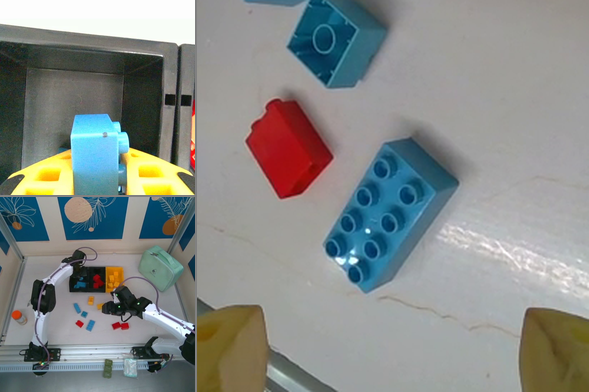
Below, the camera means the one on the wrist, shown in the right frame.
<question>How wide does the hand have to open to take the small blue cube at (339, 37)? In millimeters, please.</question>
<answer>37 mm</answer>
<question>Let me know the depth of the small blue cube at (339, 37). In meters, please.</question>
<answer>0.243 m</answer>
